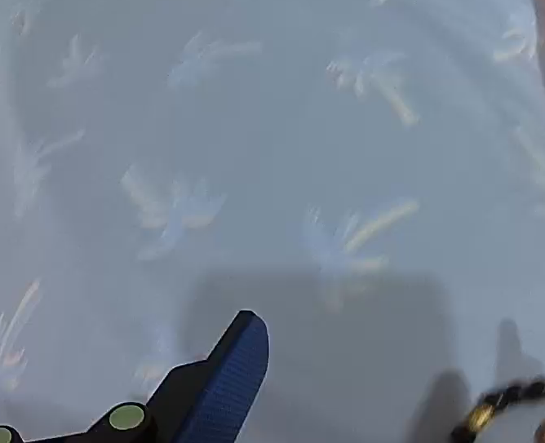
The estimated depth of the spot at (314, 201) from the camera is 197 mm.
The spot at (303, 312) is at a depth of 174 mm.
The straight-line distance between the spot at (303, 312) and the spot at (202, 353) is 39 mm.
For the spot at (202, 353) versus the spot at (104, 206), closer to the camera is the spot at (202, 353).
